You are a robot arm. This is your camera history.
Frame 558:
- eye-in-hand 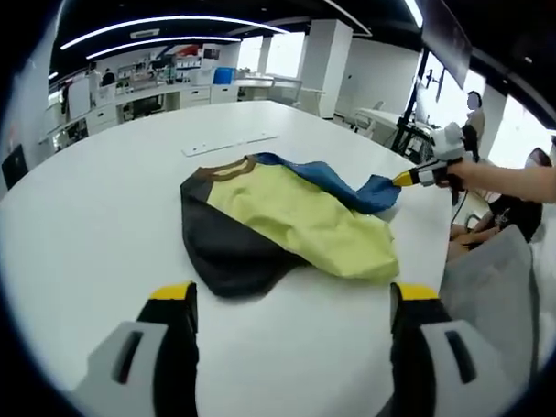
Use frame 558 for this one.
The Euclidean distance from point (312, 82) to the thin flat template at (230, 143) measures 172.6 inches.
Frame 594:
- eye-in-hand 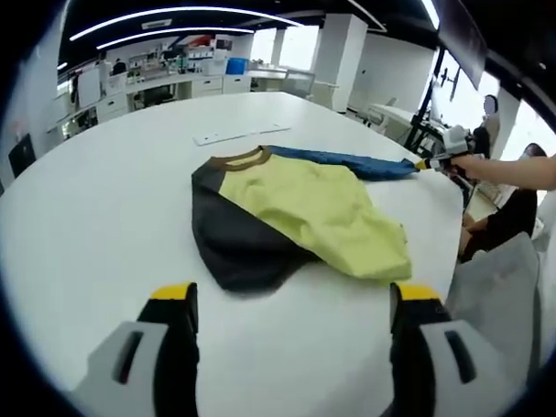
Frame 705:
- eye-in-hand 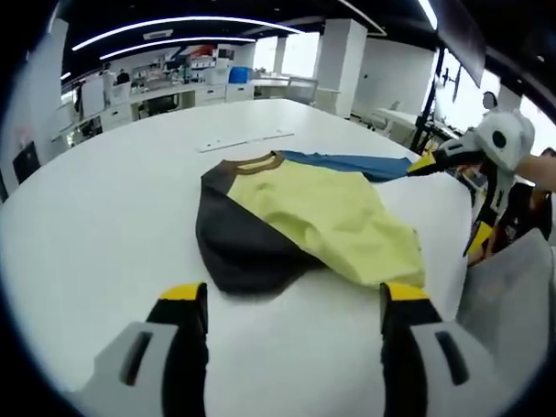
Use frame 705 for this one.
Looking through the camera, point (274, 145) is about 19.1 inches away.
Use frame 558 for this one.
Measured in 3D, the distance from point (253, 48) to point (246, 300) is 298.4 inches.
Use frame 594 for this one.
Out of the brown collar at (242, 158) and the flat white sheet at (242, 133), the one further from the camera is the flat white sheet.
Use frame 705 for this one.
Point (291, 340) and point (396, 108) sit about 138.1 inches from each other.
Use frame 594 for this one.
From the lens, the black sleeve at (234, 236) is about 8.7 inches away.
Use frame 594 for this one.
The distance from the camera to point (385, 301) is 7.8 inches.
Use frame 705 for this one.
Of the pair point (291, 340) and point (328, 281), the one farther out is point (328, 281).
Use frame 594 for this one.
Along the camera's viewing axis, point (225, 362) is 5.4 inches out.
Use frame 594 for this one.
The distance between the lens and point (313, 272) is 8.9 inches.
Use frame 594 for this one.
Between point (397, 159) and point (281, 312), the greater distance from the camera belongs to point (397, 159).
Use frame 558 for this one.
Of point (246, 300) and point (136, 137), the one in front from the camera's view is point (246, 300).
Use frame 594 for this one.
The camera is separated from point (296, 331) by 6.7 inches.
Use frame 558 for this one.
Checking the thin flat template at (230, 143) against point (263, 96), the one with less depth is the thin flat template at (230, 143).
